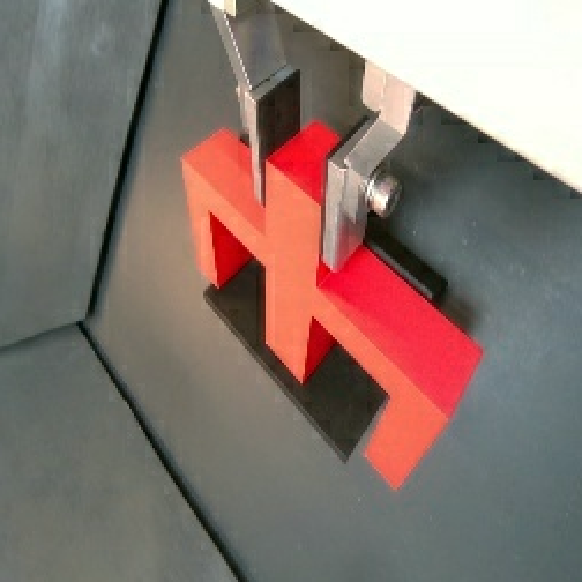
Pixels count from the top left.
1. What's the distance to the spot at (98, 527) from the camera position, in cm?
30.1
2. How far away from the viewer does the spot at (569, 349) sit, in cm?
17.3
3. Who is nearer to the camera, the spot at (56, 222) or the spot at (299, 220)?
spot at (299, 220)
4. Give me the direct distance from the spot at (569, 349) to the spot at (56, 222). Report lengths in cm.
38.6
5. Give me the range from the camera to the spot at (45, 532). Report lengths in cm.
30.0
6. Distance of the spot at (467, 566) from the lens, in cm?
20.4
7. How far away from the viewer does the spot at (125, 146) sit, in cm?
32.6
